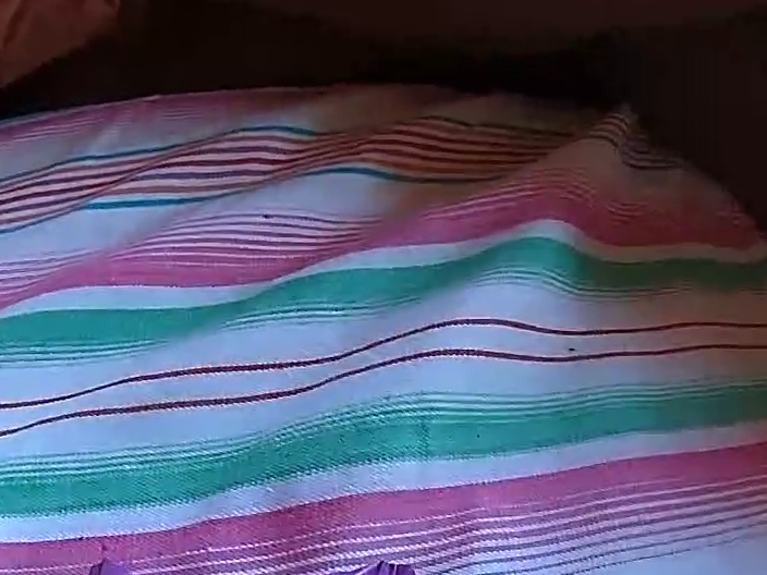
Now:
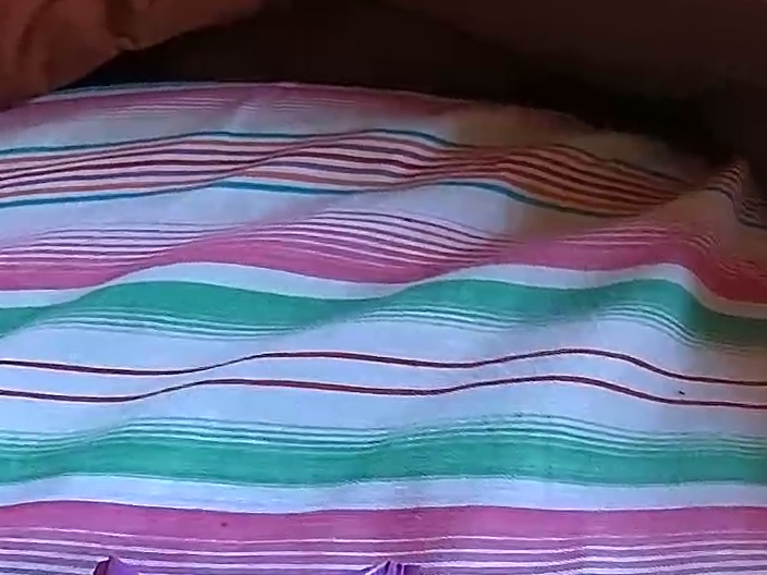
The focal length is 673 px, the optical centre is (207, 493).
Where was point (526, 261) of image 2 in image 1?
[394, 242]
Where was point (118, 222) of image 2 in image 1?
out of view
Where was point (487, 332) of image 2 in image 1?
[353, 321]
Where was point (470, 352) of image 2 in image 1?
[336, 344]
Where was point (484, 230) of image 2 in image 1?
[350, 215]
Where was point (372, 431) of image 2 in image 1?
[239, 438]
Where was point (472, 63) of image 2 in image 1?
[333, 50]
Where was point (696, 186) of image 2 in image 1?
[574, 137]
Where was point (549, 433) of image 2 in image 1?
[423, 411]
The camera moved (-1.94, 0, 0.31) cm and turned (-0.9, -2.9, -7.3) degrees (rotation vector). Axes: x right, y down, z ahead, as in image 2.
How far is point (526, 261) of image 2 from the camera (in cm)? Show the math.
Match in image 1: (394, 242)
Lens distortion: too large to triangulate
Depth ≈ 15.6 cm
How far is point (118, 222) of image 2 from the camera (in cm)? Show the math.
Match in image 1: out of view, so can't triangulate
Depth ≈ 18.2 cm
